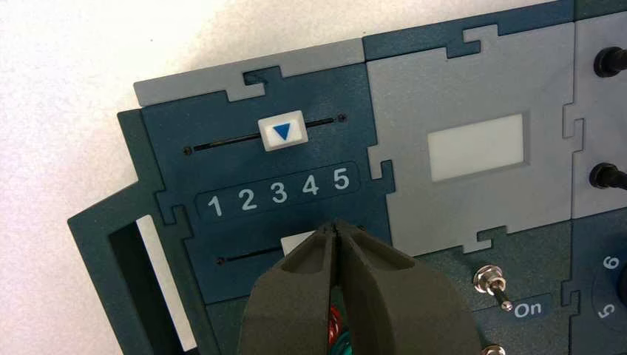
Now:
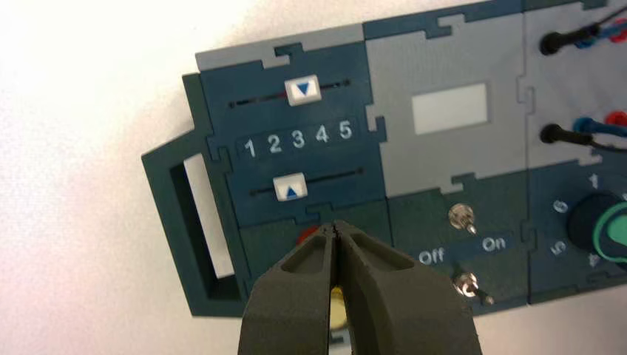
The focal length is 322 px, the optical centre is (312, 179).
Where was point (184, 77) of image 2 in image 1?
[120, 115]
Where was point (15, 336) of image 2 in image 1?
out of view
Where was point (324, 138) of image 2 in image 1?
[314, 190]
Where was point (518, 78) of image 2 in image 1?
[565, 107]
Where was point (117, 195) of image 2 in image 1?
[64, 243]
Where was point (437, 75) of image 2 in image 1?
[461, 105]
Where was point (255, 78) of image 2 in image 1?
[218, 115]
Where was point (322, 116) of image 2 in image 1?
[310, 162]
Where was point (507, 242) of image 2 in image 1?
[544, 307]
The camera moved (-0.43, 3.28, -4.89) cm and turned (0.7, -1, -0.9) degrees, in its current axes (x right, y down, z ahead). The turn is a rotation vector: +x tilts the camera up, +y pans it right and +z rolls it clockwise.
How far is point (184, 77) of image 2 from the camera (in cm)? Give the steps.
Same point in image 1: (120, 115)
Lens distortion: small
Without the rotation = (120, 115) rotated by (-0.7, 1, 0.9) degrees = (129, 117)
Disparity in x = 129 - 184 = -55 px
Pixels from centre = 129 - 312 = -183 px
Depth = (focal length * move right - pixels from centre * move ahead) / disparity = (322 * (-0.43) - (-183) * (-4.89)) / (-55) = (-138.46 - 894.87) / (-55) = -1033.33 / (-55) = 18.8 cm
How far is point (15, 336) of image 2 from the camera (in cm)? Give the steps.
Same point in image 1: out of view, so can't triangulate
Depth ~ 31.0 cm
